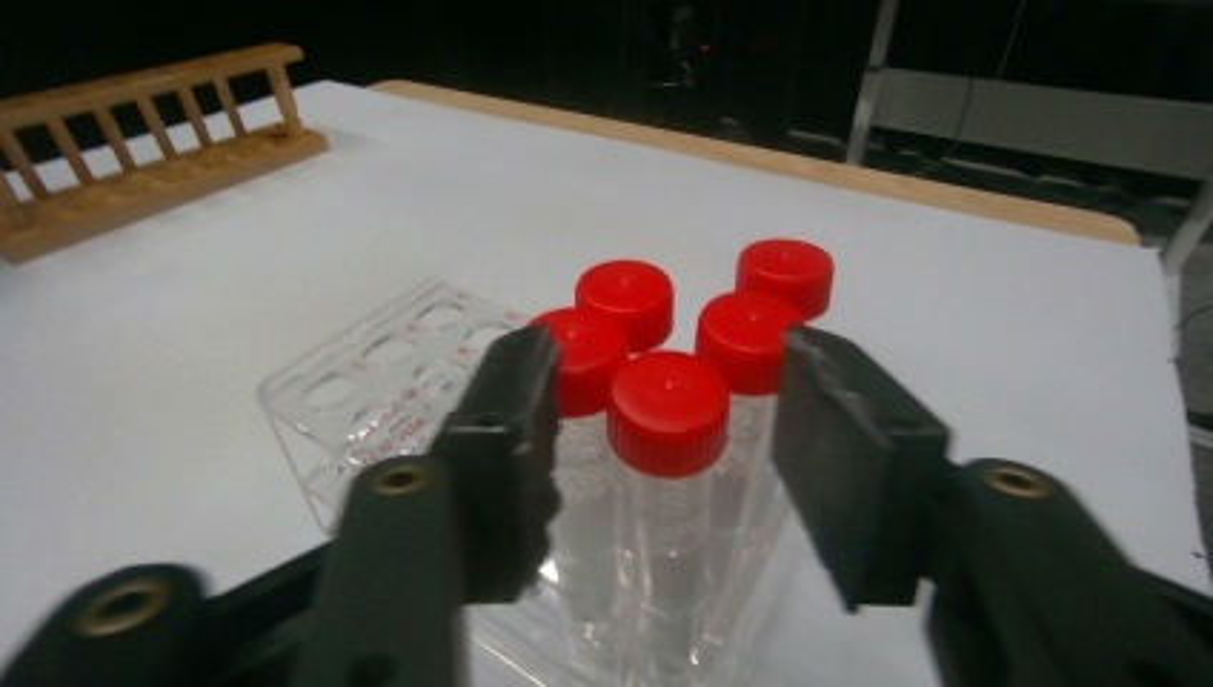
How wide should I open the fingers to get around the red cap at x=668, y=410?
17 mm
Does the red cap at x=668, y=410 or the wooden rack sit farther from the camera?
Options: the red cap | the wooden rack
the wooden rack
